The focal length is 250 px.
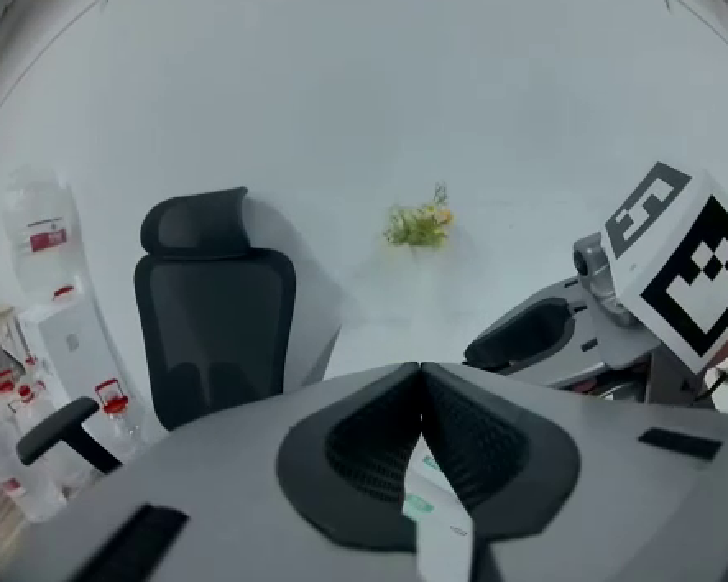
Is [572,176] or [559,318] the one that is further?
[572,176]

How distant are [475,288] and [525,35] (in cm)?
75.6

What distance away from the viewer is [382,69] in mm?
463

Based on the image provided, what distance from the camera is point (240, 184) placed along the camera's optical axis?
2.041 feet

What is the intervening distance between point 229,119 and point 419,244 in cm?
61.3

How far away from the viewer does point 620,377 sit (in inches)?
3.53

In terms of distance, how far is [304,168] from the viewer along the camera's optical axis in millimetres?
585

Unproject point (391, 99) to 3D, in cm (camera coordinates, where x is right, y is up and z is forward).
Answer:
(4.8, 46.3, 49.0)

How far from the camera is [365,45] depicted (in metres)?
0.441

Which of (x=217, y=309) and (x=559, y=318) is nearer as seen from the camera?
(x=559, y=318)

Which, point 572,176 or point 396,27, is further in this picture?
point 572,176

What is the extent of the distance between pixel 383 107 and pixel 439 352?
0.606 m

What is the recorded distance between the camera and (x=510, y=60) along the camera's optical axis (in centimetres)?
39.4

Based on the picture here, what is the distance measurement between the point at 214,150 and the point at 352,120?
15.69 inches

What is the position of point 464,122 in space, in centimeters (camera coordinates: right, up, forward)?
(23.5, 41.7, 48.6)

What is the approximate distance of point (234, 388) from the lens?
623mm

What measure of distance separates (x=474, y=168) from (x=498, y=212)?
0.452ft

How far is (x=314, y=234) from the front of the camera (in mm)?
647

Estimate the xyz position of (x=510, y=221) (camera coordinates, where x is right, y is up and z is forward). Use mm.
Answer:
(388, 179, 565)

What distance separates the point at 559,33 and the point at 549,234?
0.630 metres

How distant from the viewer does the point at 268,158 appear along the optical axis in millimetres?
587
